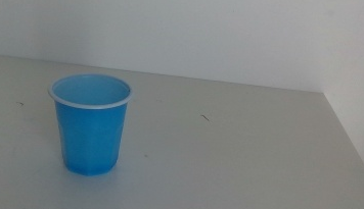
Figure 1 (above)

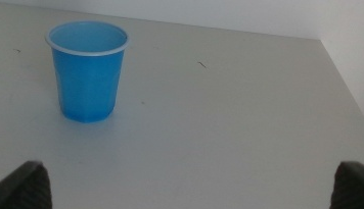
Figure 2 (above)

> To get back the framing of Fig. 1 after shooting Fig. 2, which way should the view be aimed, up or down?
Up.
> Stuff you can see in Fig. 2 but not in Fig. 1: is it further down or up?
Down.
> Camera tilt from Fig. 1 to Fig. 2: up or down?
Down.
